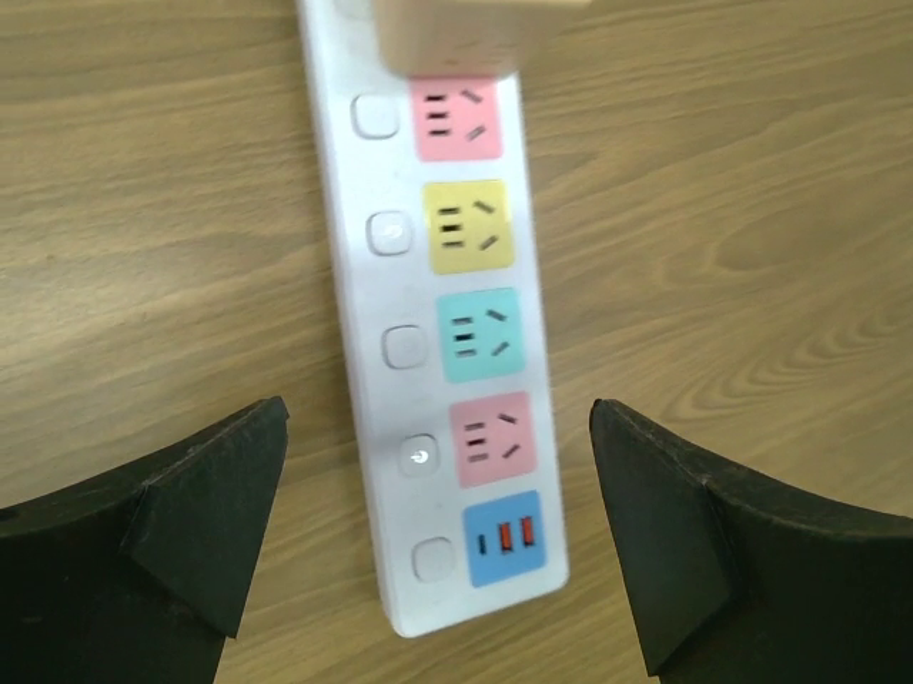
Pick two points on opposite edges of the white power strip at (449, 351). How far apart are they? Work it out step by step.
Actual span ≈ 20.8 cm
Endpoints: (413, 81), (485, 613)
Apparent span = √((485 − 413)² + (613 − 81)²) = 537 px
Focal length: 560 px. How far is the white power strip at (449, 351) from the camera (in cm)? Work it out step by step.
Distance = focal length × actual span / apparent span = 560 × 20.8 / 537 = 21.7 cm
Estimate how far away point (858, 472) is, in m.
0.339
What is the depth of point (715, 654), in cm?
8.2
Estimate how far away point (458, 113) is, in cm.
20.9
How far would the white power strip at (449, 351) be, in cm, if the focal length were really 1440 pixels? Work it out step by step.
Distance = focal length × actual span / apparent span = 1440 × 20.8 / 537 = 55.8 cm
